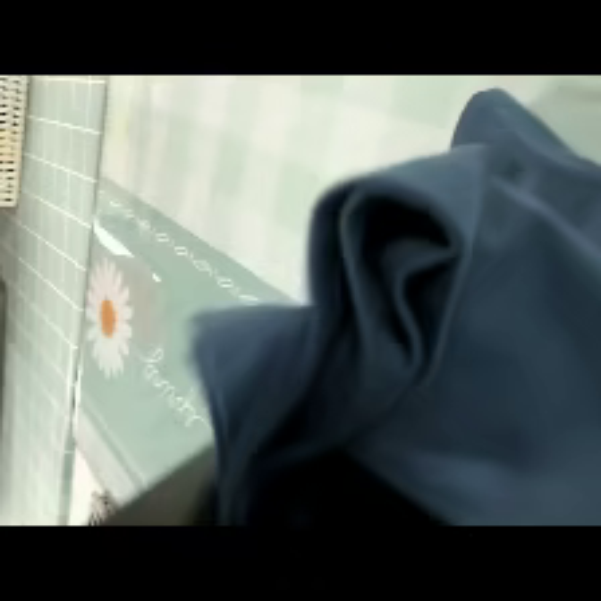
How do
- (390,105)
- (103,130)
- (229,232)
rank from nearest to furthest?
(390,105) < (229,232) < (103,130)

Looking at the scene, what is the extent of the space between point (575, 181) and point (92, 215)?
1.792 ft

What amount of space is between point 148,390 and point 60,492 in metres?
0.373

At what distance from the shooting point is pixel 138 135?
56.7 cm

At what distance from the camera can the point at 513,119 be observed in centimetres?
25.0

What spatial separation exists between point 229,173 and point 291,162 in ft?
0.244

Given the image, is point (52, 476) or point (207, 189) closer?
point (207, 189)

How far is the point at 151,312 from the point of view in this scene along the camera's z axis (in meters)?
0.570

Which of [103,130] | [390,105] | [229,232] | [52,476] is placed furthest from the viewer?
[52,476]

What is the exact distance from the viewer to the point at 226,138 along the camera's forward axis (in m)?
0.443

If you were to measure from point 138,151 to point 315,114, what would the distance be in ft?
0.845

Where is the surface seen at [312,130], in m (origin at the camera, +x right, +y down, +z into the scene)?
(0.031, -0.121, 0.364)

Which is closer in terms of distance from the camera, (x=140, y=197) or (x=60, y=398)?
(x=140, y=197)

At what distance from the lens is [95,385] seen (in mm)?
712

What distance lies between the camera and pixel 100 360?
2.277ft

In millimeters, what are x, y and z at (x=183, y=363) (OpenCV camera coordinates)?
(-66, 25, 525)

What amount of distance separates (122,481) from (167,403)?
0.159 m

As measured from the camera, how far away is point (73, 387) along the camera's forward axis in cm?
78.2

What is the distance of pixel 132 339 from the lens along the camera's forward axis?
61.2 cm

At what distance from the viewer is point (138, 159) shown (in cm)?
57.1

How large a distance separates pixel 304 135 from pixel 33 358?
687 millimetres

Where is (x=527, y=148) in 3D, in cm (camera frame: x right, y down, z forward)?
(10.3, -7.2, 24.0)

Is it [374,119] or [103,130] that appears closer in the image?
[374,119]
